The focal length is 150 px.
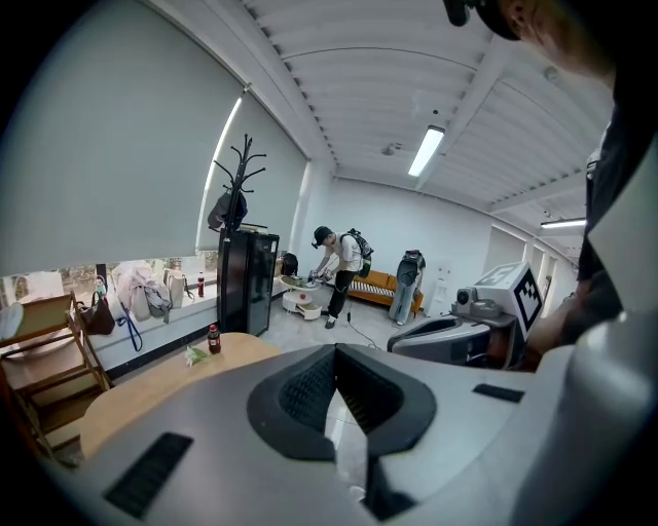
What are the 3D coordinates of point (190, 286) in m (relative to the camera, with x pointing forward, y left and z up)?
(1.252, 1.407, -0.221)

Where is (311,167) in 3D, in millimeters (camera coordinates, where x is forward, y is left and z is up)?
(2678, 360, 1850)

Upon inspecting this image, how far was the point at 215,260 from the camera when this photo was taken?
5.192 feet

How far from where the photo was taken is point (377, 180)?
319.5 cm

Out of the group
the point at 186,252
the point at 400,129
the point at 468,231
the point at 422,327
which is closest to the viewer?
the point at 422,327

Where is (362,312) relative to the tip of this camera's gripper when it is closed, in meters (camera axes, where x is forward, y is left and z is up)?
(2.499, -0.560, -0.795)

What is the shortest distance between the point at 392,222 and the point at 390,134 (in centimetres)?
180.3

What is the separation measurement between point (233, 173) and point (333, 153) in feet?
7.565

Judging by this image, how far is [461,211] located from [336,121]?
126.04 inches

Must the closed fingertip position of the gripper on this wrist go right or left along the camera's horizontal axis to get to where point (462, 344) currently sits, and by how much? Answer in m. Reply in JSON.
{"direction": "right", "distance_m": 0.115}

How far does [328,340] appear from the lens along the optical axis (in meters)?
1.702

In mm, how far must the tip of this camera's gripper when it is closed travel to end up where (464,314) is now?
170

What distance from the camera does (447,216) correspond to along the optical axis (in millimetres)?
2919

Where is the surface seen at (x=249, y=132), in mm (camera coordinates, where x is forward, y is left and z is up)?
(1286, 889, 1466)

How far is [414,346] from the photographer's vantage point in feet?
0.419

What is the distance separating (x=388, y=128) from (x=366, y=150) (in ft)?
2.473

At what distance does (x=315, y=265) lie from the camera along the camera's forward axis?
11.446 ft

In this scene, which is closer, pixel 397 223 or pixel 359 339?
pixel 359 339

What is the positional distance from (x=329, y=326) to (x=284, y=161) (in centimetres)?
246.1

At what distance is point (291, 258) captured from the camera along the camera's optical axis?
260.2 centimetres

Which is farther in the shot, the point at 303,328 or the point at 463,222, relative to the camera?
the point at 463,222

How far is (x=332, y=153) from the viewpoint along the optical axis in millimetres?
2850

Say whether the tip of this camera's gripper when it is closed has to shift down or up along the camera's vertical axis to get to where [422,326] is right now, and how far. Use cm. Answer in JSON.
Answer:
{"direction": "down", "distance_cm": 2.1}

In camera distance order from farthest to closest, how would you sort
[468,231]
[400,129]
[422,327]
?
[468,231] → [400,129] → [422,327]

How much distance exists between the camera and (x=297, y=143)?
2107mm

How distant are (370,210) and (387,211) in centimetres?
37.0

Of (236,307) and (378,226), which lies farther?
(378,226)
